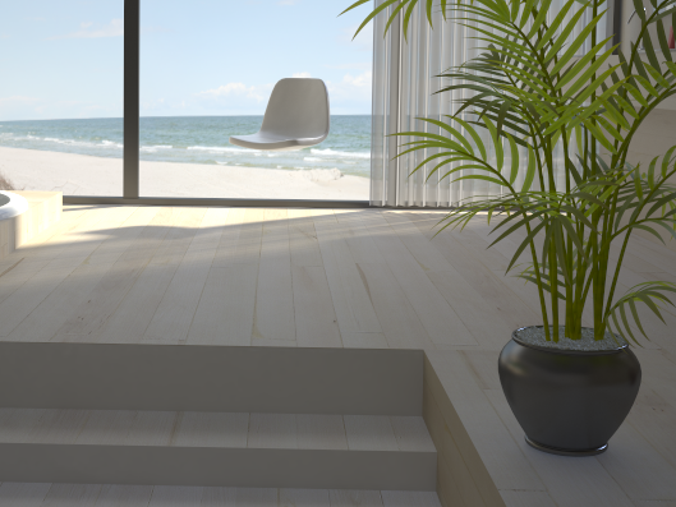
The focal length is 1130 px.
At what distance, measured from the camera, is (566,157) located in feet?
6.83

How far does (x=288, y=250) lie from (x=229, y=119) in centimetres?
1173

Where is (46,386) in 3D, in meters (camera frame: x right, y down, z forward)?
(-0.74, 0.34, 2.88)

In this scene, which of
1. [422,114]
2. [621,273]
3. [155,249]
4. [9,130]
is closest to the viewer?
[621,273]

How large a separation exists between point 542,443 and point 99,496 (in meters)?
1.03

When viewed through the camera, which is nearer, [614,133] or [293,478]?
[614,133]

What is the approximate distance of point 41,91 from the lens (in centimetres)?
1533

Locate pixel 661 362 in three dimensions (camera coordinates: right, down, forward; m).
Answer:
(0.79, 0.26, 2.87)

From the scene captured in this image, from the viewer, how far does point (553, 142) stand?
2.44 metres

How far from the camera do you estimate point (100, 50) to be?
50.8ft

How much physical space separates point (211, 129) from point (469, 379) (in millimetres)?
13611

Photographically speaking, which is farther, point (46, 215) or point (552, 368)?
point (46, 215)

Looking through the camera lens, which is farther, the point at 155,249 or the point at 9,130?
the point at 9,130

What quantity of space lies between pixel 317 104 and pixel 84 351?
9.10 feet

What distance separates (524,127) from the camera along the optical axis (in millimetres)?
5734

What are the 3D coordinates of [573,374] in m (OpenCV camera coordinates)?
(0.41, 0.21, 2.06)

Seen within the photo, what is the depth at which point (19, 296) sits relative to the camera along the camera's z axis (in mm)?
3423

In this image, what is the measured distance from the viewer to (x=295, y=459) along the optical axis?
8.73ft

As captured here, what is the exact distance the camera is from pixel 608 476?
2.05m

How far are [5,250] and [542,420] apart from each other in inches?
103

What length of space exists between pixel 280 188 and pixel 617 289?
12.5 m

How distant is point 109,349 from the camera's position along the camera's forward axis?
9.42ft

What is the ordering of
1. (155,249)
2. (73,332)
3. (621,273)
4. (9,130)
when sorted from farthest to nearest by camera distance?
(9,130) > (155,249) > (621,273) > (73,332)
